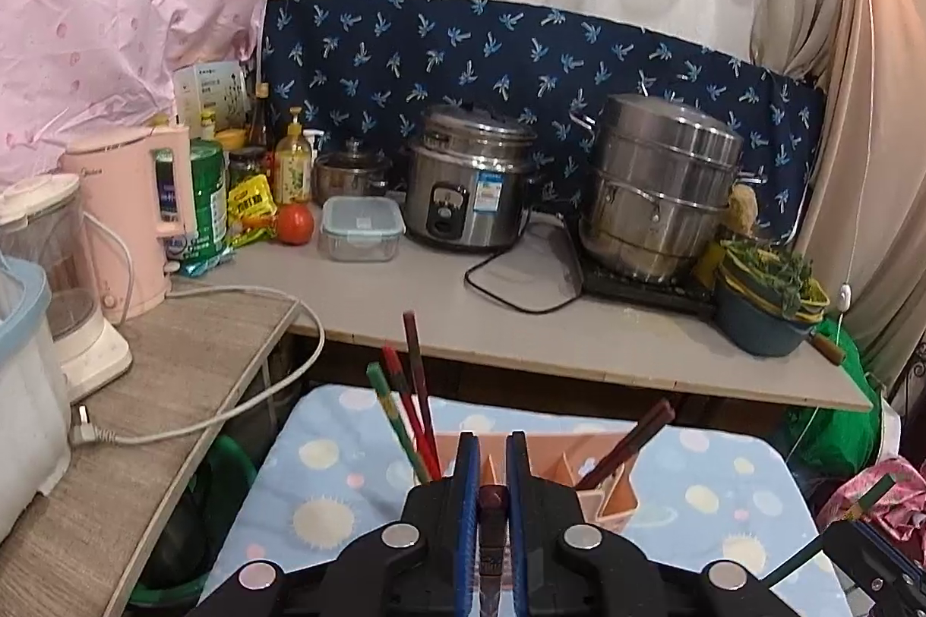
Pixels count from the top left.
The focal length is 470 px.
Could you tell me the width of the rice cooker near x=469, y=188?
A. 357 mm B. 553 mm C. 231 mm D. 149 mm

C

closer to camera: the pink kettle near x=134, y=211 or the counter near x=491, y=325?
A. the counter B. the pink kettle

B

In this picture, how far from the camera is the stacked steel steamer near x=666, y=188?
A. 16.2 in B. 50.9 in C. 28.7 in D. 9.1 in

C

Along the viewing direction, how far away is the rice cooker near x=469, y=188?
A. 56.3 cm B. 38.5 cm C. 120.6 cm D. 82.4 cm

D

